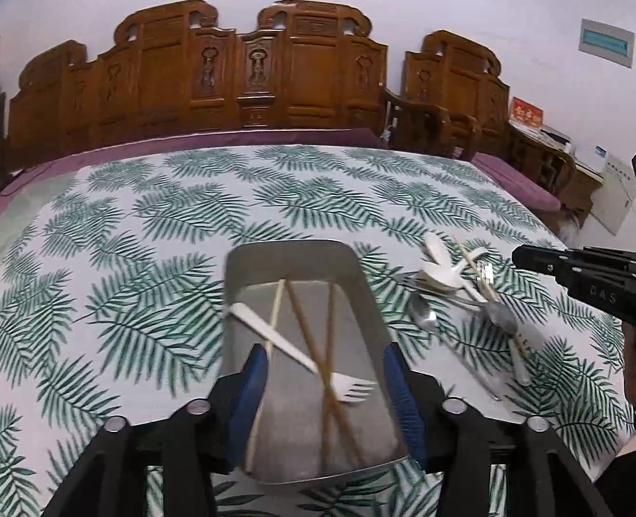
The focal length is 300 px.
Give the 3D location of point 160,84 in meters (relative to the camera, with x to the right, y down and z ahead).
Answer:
(-0.716, -0.800, 1.024)

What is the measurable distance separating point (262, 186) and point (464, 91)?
1.411 meters

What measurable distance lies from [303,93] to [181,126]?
1.860 feet

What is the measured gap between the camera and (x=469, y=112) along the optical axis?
1.320 meters

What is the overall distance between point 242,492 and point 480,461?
17.8 centimetres

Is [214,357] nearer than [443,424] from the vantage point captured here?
No

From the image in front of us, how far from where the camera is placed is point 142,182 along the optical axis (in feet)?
1.617

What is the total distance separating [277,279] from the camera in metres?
0.309

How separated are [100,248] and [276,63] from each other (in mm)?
1157

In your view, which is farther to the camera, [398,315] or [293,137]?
[293,137]

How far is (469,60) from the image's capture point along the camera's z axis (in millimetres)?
1179

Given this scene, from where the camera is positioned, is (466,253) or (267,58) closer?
(466,253)

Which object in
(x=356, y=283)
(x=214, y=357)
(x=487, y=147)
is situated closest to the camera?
(x=214, y=357)

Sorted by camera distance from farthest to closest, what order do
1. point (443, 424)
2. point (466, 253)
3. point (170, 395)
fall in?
point (466, 253) → point (170, 395) → point (443, 424)

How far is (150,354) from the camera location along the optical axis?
22.8 centimetres

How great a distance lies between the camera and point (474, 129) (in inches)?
32.06

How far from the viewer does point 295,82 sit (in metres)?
1.156

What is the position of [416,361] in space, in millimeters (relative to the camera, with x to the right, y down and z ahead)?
(91, 95, 249)

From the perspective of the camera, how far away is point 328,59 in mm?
1129

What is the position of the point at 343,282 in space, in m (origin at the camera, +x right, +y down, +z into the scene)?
(0.026, 0.026, 0.308)

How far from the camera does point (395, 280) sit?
0.335 meters

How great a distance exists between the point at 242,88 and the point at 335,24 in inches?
21.17

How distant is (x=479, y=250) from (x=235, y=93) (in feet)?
3.940
